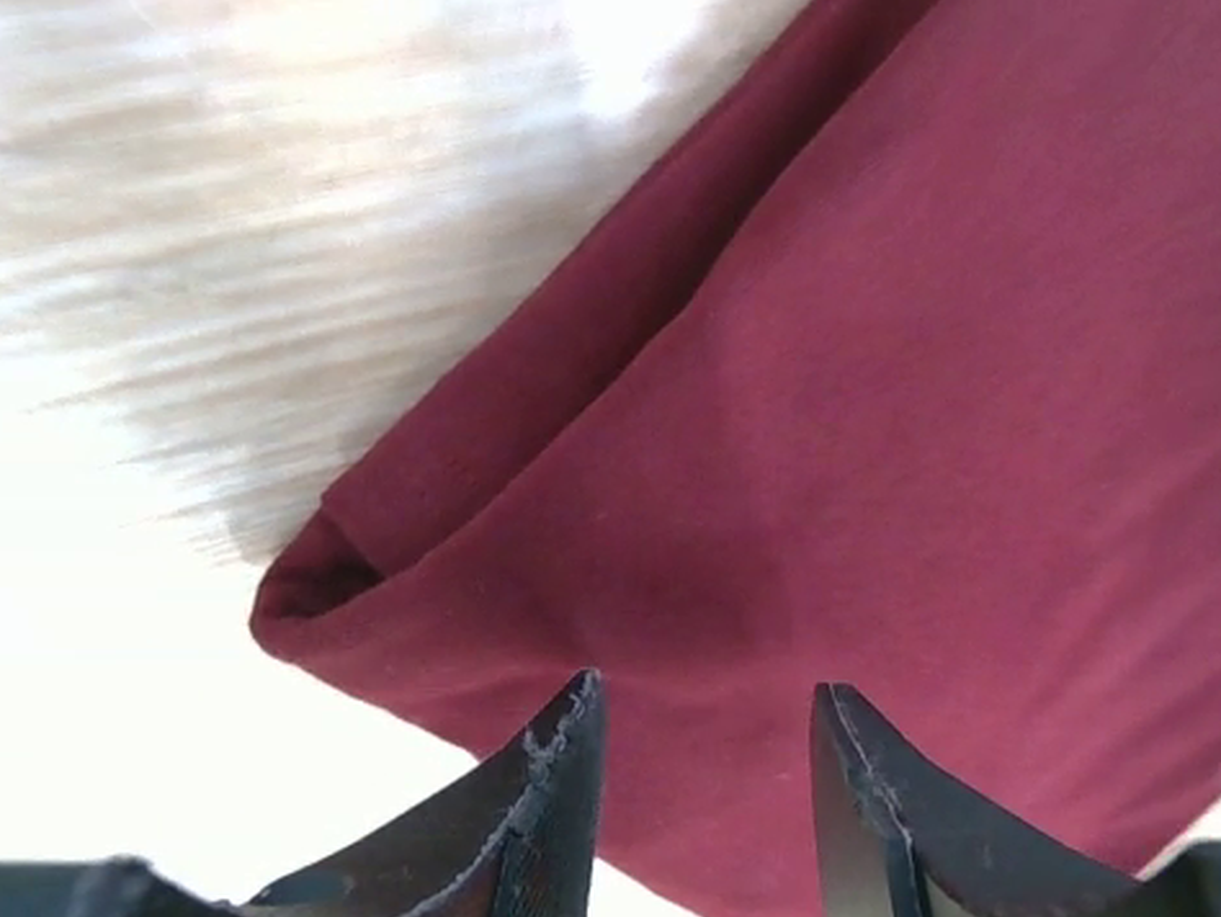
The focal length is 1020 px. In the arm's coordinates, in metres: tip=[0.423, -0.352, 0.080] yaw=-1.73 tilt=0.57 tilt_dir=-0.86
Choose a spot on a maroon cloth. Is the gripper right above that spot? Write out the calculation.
Maroon cloth: at (959, 387)
Where the gripper would land: (622, 572)
Error right in the image ≈ 0.068 m
Error up in the image ≈ 0.028 m
Image right, in the arm's axes = (cos(yaw), sin(yaw)) = (cos(-1.73), sin(-1.73)) = (-0.159, -0.987)
Image up, in the arm's axes = (-sin(yaw), cos(yaw)) = (0.987, -0.159)
Move = error right × image right + error up × image up = 0.068 × (-0.159, -0.987) + 0.028 × (0.987, -0.159) = (0.017, -0.072) m
New position = tip + move = (0.423, -0.352) + (0.017, -0.072) = (0.440, -0.424) m
Distance to move = √(0.017² + (-0.072)²) = 0.074 m
Lined up (within 0.02 m)? 0.074 ≥ 0.02, so no
